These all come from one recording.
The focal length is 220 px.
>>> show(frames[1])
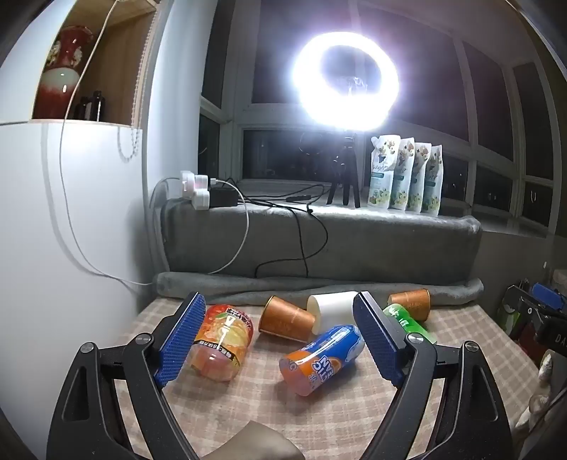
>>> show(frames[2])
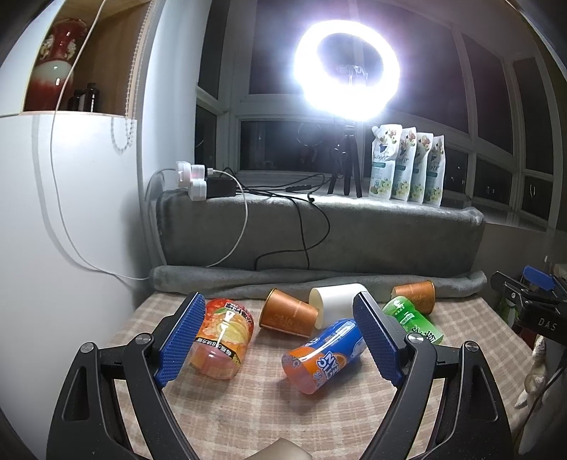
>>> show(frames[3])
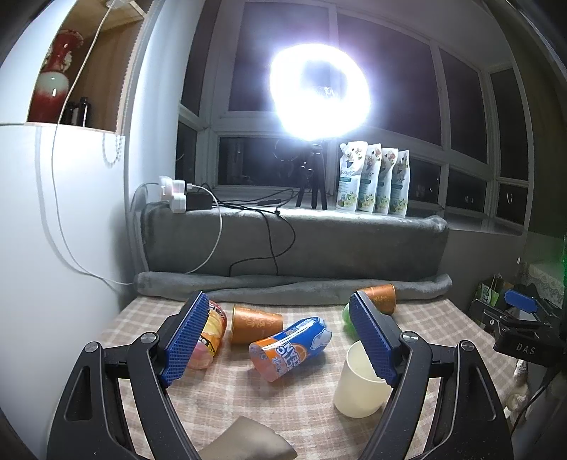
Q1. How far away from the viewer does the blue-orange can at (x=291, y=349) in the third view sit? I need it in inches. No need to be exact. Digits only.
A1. 11

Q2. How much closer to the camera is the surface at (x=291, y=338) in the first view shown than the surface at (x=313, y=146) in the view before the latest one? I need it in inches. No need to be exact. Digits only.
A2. 30

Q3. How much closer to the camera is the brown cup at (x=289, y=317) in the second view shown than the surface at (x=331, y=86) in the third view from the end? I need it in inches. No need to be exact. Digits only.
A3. 5

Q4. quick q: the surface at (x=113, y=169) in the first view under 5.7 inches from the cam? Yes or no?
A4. No.

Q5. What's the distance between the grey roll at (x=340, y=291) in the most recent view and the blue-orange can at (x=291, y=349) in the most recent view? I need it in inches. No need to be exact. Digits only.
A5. 9

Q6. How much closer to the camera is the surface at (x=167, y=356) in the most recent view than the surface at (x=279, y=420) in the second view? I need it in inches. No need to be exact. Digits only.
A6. 5

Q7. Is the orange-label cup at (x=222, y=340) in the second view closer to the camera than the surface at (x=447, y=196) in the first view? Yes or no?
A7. Yes.

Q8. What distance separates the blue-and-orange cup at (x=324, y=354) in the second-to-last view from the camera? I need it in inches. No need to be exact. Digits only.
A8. 9

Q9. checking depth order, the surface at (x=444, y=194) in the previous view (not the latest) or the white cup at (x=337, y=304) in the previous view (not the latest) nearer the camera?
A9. white cup at (x=337, y=304) in the previous view (not the latest)

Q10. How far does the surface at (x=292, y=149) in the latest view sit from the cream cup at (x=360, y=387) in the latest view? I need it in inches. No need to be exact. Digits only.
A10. 46

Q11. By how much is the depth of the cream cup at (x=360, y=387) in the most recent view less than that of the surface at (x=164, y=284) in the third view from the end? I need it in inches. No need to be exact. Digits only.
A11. 10

